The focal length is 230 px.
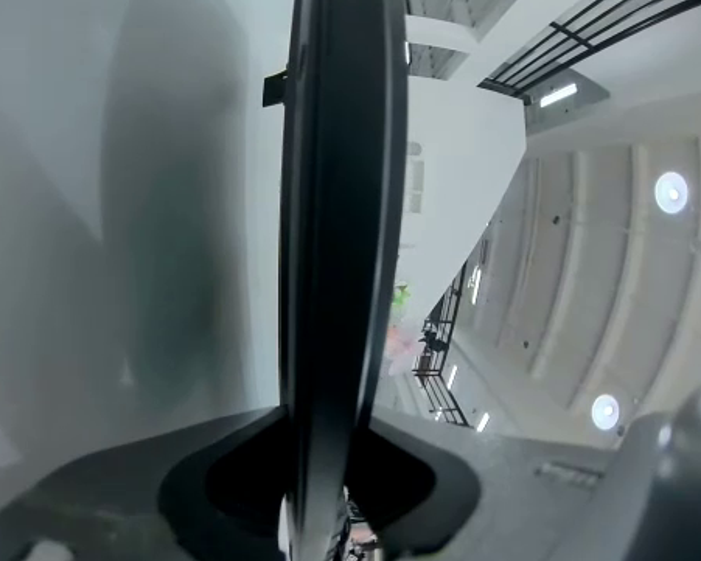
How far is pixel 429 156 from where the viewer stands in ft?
8.877

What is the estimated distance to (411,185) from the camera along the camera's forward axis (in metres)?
2.758

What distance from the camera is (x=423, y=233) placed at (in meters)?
2.999

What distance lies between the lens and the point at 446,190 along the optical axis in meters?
2.847

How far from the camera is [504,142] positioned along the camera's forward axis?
2696mm

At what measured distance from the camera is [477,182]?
9.313 ft
